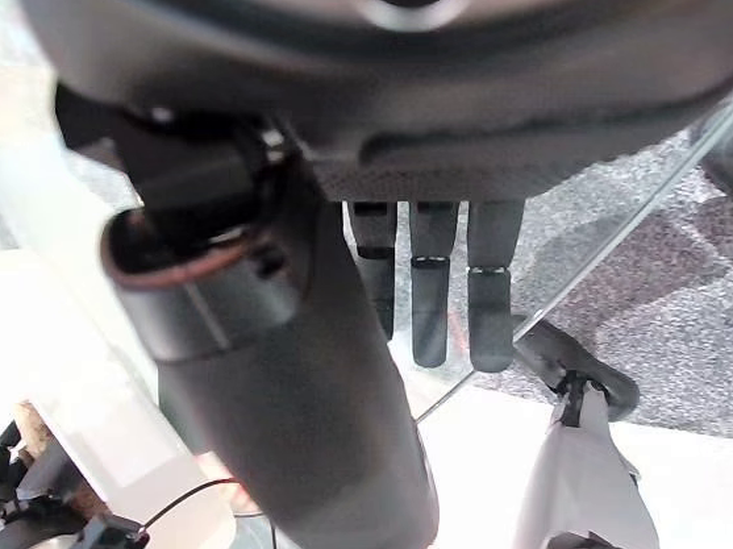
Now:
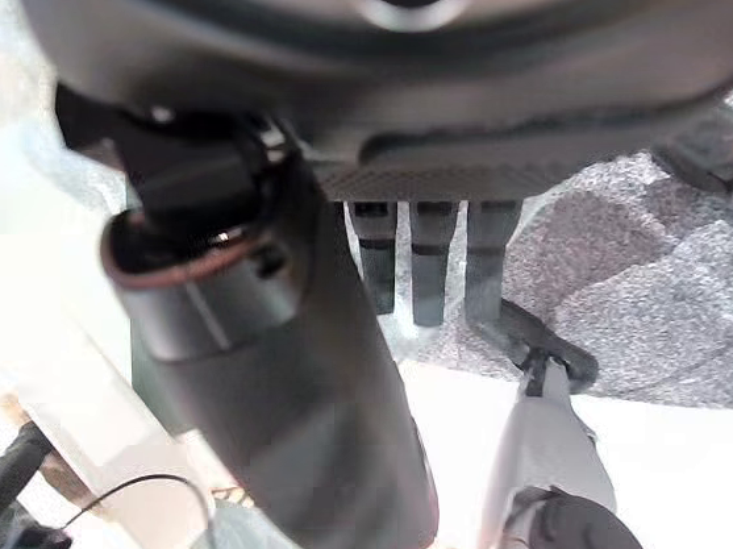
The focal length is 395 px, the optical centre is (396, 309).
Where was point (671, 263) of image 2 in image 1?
[724, 287]
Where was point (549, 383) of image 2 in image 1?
[587, 411]
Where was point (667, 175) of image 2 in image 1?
[722, 193]
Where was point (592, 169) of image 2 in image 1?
[639, 185]
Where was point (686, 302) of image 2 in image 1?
out of view
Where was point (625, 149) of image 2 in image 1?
on the gripper
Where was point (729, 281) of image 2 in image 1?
out of view
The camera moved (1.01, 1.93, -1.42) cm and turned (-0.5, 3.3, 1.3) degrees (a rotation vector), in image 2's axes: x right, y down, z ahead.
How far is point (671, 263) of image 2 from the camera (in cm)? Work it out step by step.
Match in image 1: (724, 287)
Lens distortion: small
Corrected for the turn = (724, 287) rotated by (0.5, -3.3, -1.3) degrees = (687, 278)
Shift in x = 687 - 671 = 16 px
Pixels from centre = 687 - 396 = 291 px
Depth = (focal length · move right - pixels from centre · move ahead) / shift = (395 · 1.01 - 291 · (-1.42)) / 16 = (398.95 - (-413.22)) / 16 = 812.17 / 16 = 50.8 cm
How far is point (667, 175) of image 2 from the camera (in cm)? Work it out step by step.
Match in image 1: (722, 193)
Lens distortion: small
Corrected for the turn = (722, 193) rotated by (0.5, -3.3, -1.3) degrees = (684, 188)
Shift in x = 684 - 667 = 17 px
Pixels from centre = 684 - 396 = 288 px
Depth = (focal length · move right - pixels from centre · move ahead) / shift = (395 · 1.01 - 288 · (-1.42)) / 17 = (398.95 - (-408.96)) / 17 = 807.91 / 17 = 47.5 cm
